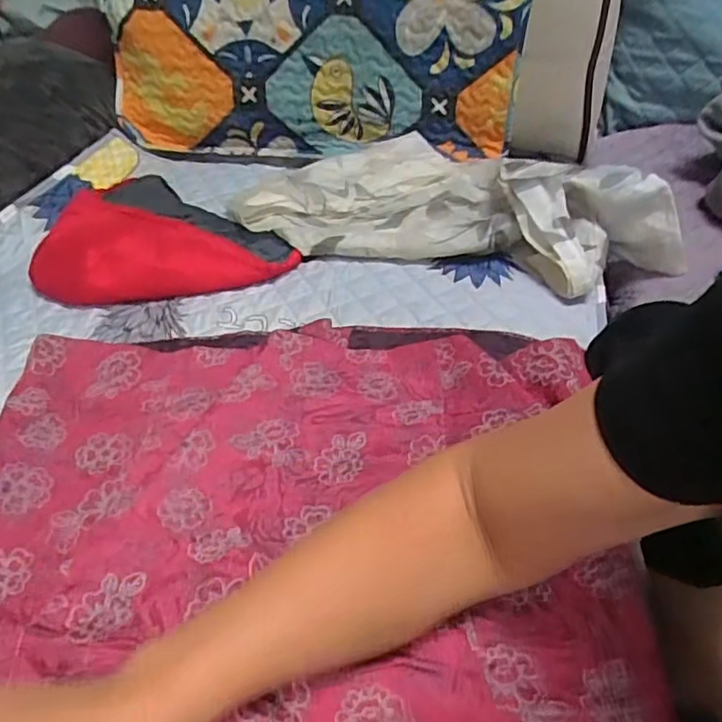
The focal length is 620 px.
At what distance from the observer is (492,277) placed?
29.09 inches

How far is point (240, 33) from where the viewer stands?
40.46 inches

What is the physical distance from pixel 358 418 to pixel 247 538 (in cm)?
14.8

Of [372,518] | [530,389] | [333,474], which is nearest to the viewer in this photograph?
[372,518]

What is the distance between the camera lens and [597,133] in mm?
1052

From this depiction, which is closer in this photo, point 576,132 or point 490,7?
point 490,7

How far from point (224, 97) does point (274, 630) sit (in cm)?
96.4

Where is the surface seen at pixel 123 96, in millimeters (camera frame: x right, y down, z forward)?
(-438, -487, 1135)

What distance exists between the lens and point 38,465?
526 mm

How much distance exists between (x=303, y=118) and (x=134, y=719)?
0.982 m

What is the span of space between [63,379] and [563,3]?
86.8 cm

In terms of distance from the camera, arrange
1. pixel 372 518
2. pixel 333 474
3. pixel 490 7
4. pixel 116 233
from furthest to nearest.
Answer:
pixel 490 7
pixel 116 233
pixel 333 474
pixel 372 518

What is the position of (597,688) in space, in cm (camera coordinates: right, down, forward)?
(14.7, 20.3, 38.2)

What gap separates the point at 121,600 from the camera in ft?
1.404

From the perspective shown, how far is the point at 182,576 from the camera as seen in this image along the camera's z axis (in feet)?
1.442

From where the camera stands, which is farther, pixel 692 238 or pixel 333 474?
pixel 692 238

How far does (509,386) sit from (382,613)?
0.255 m

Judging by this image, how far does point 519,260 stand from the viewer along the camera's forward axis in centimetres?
74.8

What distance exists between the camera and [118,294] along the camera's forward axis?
0.715 meters

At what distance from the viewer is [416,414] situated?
54.9 centimetres

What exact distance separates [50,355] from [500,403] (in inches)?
17.20

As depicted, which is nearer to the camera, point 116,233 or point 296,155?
point 116,233

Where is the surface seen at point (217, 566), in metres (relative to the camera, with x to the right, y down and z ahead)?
(-0.104, 0.148, 0.446)
